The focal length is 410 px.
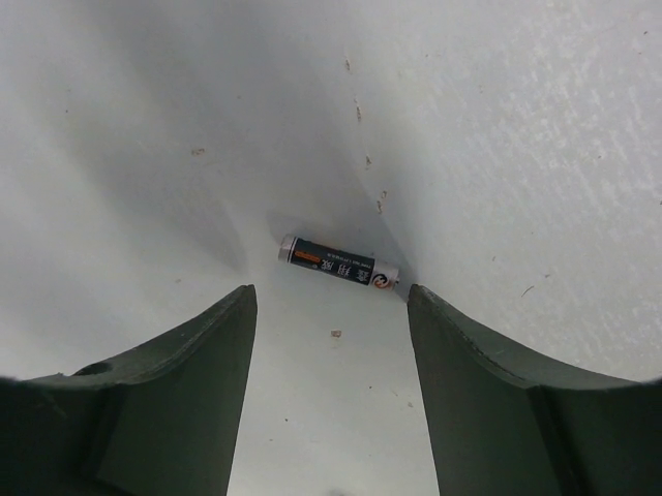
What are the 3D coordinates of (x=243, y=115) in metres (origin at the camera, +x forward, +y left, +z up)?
(0.133, 0.030, 0.045)

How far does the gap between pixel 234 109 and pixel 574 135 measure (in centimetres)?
10.8

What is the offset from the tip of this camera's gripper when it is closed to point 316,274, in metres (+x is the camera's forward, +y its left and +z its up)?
(0.005, 0.006, 0.008)

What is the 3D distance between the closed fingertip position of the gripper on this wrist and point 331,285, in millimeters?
7

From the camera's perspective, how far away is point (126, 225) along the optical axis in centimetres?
15.7

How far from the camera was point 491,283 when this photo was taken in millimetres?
146

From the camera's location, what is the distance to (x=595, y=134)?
0.12 meters

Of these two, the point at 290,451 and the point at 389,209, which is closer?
the point at 389,209

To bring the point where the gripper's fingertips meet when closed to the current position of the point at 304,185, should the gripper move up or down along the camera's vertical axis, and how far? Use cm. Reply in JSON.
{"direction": "up", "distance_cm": 3.9}

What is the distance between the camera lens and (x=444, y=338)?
10.5cm

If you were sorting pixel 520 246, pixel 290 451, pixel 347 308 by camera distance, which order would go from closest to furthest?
pixel 520 246
pixel 347 308
pixel 290 451

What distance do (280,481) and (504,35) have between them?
21.9 centimetres

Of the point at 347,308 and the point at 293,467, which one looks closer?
the point at 347,308

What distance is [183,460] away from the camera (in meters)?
0.08

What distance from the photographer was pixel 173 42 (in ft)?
0.42

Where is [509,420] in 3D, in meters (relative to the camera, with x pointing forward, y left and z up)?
(0.066, -0.029, -0.028)

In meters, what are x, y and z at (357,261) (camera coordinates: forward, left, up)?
(0.144, -0.008, -0.004)

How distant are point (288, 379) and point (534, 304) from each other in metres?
0.11

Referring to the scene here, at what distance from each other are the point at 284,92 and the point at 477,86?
59 mm

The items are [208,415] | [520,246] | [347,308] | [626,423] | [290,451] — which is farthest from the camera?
[290,451]

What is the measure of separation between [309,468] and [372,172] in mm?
153

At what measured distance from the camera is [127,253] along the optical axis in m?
0.16

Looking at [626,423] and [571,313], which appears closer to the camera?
[626,423]

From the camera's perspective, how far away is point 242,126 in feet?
0.44

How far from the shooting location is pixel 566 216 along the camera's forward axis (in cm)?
13.2

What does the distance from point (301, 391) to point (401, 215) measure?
0.09 m

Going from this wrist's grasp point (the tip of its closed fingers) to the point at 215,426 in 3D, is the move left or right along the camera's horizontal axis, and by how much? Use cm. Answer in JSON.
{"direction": "left", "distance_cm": 2.9}
